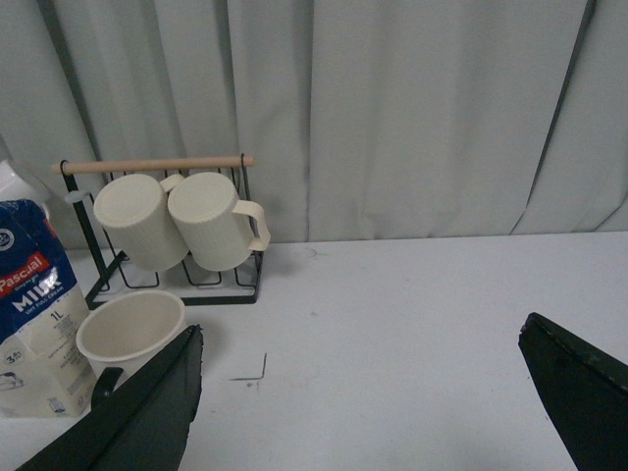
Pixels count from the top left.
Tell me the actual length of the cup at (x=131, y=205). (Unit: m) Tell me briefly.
Somewhere around 0.116 m.
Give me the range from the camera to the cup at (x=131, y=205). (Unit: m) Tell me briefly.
Looks like 0.415 m.
